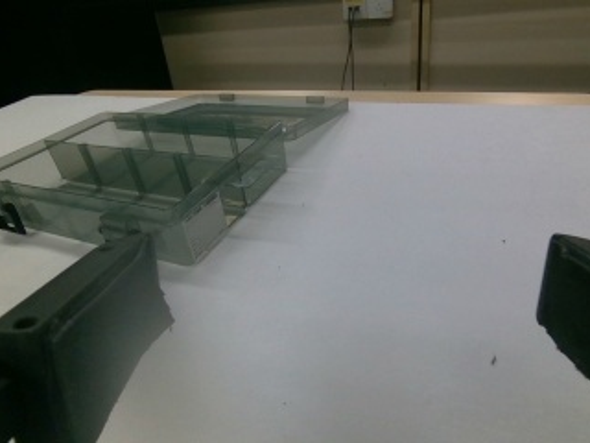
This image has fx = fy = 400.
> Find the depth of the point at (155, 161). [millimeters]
About 292 mm from the camera.
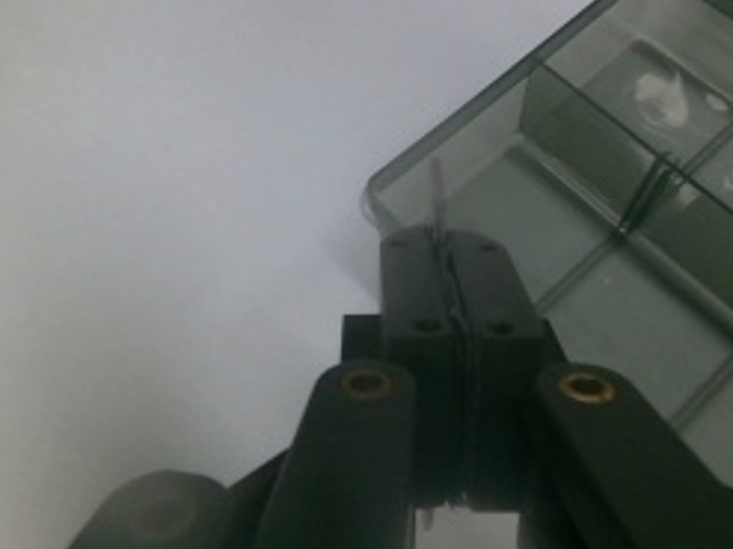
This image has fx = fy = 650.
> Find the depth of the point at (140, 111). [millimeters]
About 239 mm from the camera.
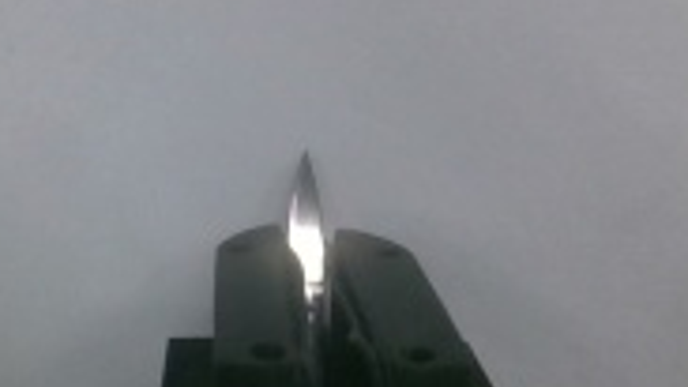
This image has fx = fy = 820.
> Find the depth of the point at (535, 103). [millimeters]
About 130 mm from the camera.
